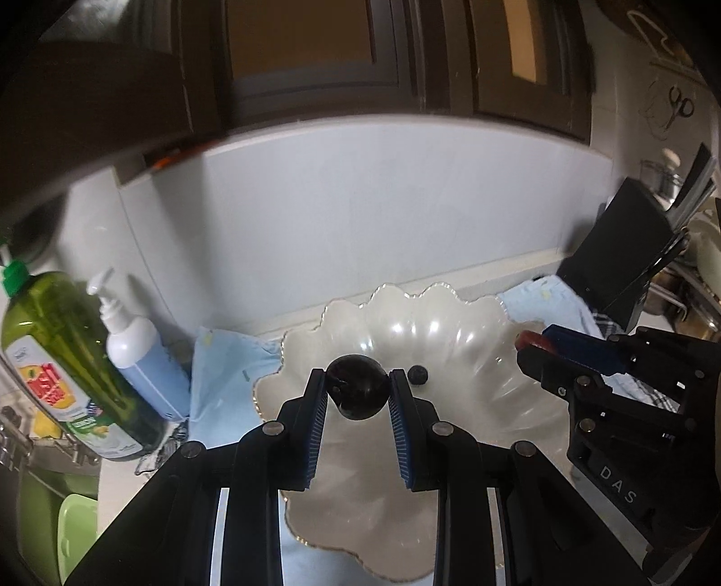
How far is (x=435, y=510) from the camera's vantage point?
17.1 cm

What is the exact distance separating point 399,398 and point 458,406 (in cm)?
18.5

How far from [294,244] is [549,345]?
0.230 meters

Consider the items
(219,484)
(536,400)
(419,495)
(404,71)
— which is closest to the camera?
(219,484)

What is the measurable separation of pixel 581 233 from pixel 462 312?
1.232 ft

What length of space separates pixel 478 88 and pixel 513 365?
1.170 ft

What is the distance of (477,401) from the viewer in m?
0.248

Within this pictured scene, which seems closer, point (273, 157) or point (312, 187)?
point (273, 157)

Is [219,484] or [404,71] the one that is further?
[404,71]

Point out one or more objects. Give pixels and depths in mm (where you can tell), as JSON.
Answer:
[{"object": "green dish soap bottle", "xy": [63, 361]}, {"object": "white pump bottle", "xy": [135, 347], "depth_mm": 189}, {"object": "small dark berry", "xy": [417, 374], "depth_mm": 272}, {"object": "black knife block", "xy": [631, 253]}, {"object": "white scalloped bowl", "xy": [455, 325], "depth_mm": 295}, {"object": "sink", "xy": [50, 501]}]

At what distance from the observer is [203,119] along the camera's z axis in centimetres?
16.7

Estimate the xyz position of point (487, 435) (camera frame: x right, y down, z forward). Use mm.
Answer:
(122, 120, 217)

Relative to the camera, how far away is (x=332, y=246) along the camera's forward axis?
275 millimetres

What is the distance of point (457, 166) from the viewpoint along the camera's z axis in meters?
0.259

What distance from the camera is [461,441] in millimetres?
69

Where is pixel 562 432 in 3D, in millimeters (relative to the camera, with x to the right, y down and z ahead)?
(173, 106, 168)

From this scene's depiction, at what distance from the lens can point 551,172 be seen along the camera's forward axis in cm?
29.8

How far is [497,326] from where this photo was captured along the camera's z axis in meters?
0.271
